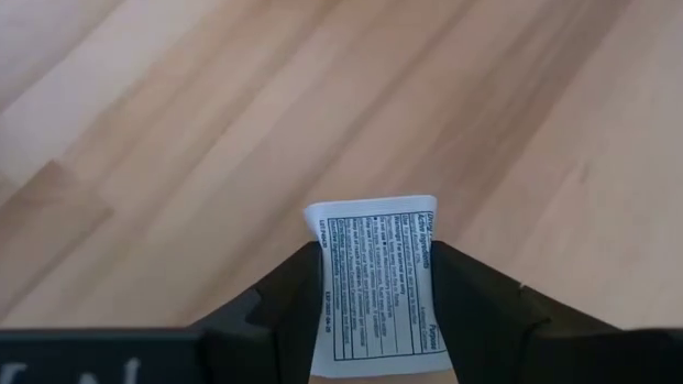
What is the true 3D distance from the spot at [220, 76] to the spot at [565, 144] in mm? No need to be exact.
128
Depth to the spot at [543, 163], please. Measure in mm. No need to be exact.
129
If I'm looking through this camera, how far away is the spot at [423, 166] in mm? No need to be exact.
124
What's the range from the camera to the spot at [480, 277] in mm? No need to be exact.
78
